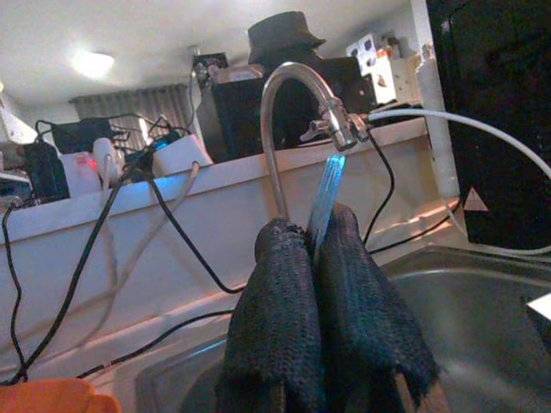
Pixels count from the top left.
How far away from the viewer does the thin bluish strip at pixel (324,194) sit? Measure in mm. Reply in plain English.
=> About 88 mm from the camera.
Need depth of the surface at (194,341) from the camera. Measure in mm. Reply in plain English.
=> Estimated at 486 mm.
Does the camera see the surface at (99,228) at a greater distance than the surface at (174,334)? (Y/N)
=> N
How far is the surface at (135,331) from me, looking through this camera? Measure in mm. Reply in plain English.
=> That's 492 mm.
